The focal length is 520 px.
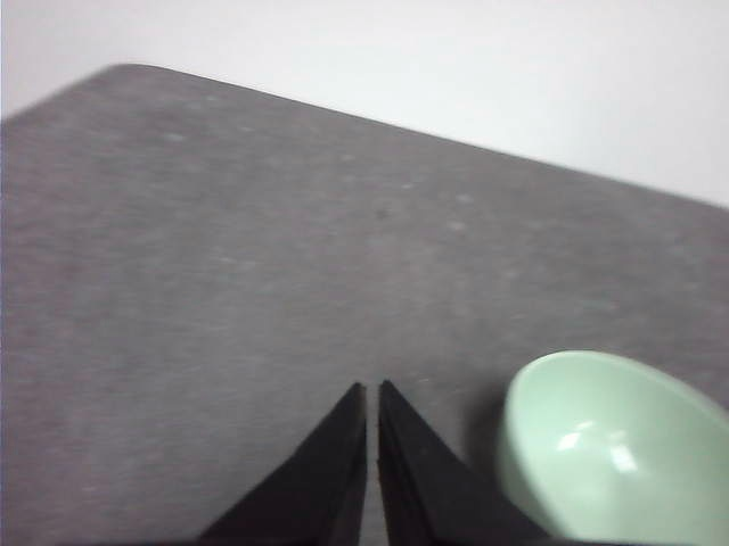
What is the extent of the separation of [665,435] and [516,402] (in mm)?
102

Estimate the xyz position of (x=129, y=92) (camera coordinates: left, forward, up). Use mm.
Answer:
(270, 575, 200)

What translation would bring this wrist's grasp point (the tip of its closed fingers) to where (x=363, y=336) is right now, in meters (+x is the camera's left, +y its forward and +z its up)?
(0.007, 0.210, -0.011)

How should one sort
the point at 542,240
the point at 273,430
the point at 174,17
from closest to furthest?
the point at 273,430
the point at 542,240
the point at 174,17

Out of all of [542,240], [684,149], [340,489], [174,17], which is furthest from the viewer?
[684,149]

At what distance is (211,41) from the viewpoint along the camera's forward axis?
65.3 cm

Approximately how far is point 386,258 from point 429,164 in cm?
25.1

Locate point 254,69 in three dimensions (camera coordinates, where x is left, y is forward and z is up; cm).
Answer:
(15.3, 67.3, 26.4)

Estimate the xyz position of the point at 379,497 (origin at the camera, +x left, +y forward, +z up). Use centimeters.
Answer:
(-0.3, 24.1, -10.4)

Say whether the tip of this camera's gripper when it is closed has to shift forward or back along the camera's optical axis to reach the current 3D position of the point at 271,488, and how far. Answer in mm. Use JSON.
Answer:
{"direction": "back", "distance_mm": 44}

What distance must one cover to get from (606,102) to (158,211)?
1.979 ft

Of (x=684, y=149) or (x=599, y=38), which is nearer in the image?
(x=599, y=38)

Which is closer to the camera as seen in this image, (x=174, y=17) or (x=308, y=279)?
(x=308, y=279)

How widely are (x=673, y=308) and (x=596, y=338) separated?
0.130m

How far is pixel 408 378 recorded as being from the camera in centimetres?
31.2

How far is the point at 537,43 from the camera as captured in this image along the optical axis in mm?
664

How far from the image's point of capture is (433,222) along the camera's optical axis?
50.0 cm

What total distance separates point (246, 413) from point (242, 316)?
0.075 meters

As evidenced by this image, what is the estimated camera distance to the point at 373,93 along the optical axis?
693 millimetres

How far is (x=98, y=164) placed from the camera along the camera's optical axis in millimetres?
428

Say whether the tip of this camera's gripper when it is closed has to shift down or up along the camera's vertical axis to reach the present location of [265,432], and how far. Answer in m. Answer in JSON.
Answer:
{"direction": "down", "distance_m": 0.049}

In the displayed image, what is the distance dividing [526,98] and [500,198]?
0.193 m

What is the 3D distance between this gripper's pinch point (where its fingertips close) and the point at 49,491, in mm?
163

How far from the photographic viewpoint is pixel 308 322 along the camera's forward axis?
0.329 m

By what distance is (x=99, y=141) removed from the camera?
1.512 feet

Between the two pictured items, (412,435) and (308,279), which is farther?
(308,279)

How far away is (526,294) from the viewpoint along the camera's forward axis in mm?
433
